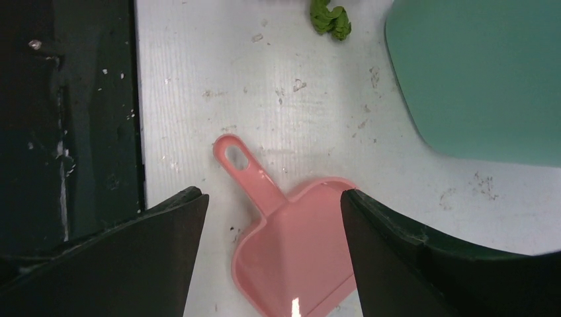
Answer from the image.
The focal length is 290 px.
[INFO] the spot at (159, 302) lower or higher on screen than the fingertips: lower
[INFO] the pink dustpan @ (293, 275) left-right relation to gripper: right
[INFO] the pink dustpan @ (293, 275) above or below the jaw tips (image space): below
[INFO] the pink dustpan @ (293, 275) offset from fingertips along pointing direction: 1.0 cm
